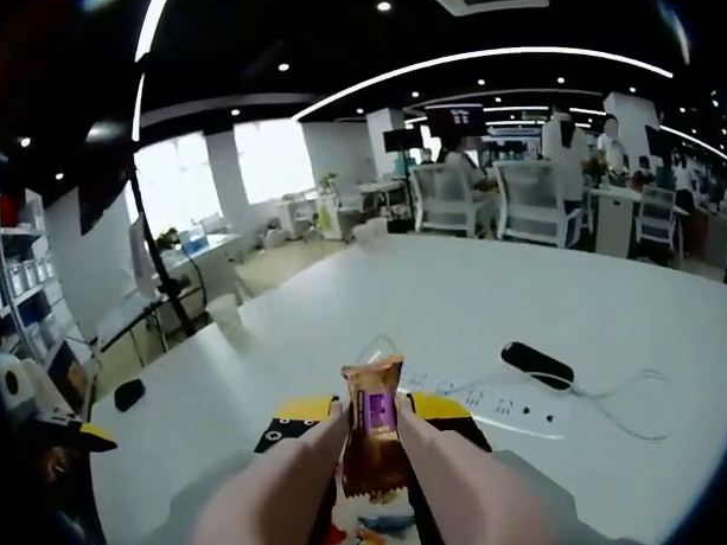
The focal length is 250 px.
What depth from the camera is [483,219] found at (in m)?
1.733

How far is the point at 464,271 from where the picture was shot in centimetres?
58.3

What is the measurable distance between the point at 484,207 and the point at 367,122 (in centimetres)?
578.0

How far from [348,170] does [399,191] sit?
8.384 feet

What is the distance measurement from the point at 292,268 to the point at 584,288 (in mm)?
3175

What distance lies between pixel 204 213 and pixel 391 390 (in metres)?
4.792

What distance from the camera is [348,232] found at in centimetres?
388.9

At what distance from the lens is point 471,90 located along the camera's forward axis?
3.871m

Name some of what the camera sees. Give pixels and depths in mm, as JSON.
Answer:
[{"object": "wrapped candy", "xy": [371, 441], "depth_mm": 95}]

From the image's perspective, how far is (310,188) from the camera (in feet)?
17.355

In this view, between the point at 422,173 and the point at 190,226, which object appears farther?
the point at 190,226

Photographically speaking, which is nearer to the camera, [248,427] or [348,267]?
[248,427]

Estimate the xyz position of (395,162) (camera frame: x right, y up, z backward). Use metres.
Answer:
(0.503, 1.772, -3.757)

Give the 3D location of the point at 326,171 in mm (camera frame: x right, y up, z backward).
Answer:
(-879, 2391, -5549)

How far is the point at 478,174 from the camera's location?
5.366 ft

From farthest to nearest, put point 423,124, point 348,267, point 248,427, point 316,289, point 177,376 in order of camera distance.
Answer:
point 423,124
point 348,267
point 316,289
point 177,376
point 248,427

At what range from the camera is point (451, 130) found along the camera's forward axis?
2100 millimetres

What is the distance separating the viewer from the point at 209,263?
187.5cm
